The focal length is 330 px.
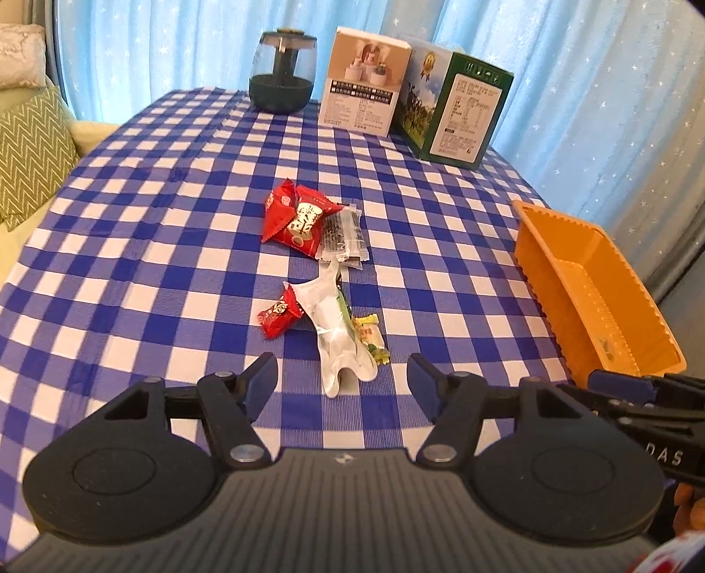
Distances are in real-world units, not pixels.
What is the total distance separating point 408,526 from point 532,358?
0.30m

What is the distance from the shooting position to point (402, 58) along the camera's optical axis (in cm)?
47.0

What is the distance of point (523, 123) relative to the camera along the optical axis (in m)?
0.76

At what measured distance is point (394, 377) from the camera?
0.24m

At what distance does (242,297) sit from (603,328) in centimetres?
45.1

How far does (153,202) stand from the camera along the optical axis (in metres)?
0.32

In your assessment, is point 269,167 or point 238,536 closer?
point 238,536

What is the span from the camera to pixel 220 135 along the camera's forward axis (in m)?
0.46

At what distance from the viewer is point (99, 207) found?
0.30 meters

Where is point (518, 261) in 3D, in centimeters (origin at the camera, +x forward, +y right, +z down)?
(38.9, 23.0, -2.3)

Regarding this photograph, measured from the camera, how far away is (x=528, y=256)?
0.36 m

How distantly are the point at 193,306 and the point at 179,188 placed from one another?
17.8 cm

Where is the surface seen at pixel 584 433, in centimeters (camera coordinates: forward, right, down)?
(5.5, 5.6, 3.6)

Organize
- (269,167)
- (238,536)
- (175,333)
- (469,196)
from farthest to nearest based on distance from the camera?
(469,196), (269,167), (175,333), (238,536)

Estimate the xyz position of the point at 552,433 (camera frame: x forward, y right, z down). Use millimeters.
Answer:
(58, 48, 36)

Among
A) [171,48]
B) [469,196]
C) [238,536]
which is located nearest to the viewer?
[238,536]

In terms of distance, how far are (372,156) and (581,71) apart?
69.3 centimetres

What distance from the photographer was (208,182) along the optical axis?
1.205ft

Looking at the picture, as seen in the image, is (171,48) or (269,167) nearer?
(269,167)

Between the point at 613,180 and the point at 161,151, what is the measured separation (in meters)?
1.20

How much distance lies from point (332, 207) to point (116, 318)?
0.22 meters

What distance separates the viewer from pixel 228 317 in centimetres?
25.0

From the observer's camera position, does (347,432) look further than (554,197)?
No
